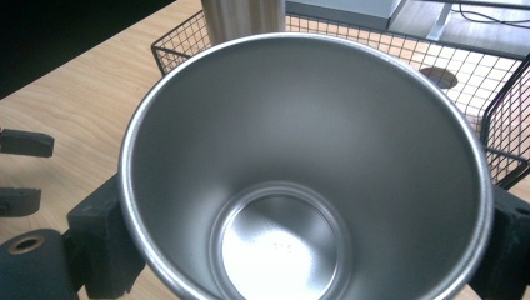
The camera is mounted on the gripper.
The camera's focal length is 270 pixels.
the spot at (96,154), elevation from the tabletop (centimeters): 0
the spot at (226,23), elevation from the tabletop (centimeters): 11
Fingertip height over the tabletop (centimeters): 14
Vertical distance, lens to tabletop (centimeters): 23
